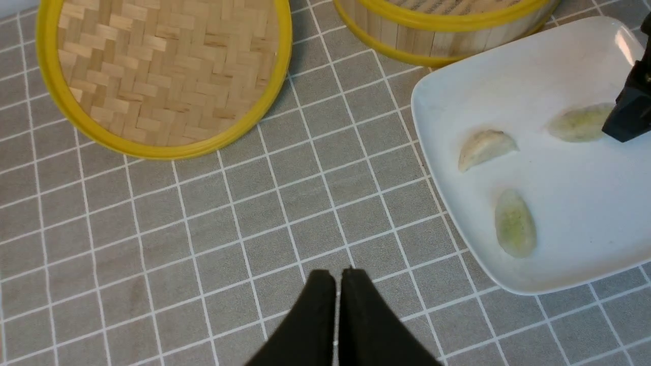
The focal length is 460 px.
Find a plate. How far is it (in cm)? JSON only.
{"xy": [585, 203], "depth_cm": 42.0}
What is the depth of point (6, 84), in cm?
52.4
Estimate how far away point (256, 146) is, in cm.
47.2
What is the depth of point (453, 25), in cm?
42.0
